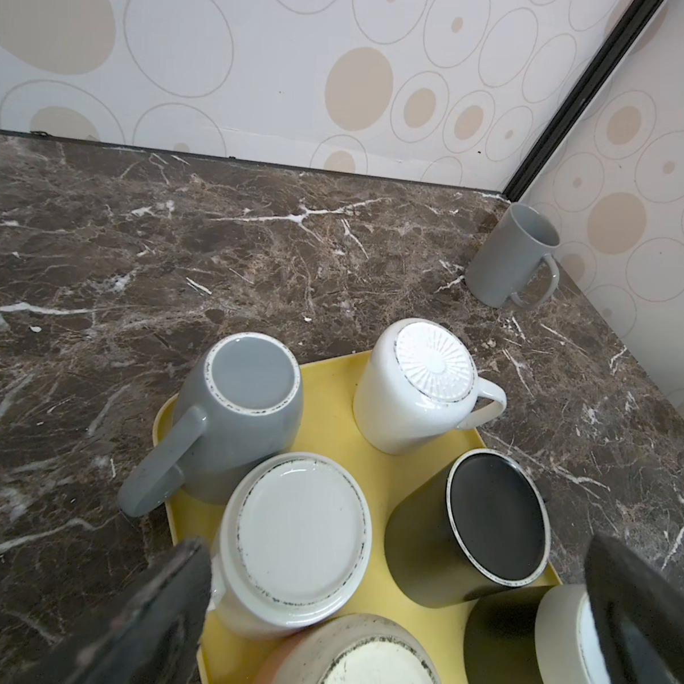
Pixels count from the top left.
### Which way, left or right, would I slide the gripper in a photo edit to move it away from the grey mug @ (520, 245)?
Left

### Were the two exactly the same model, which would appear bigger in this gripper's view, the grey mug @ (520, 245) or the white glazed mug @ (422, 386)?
The white glazed mug

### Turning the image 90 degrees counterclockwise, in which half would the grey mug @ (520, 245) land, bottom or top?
Top

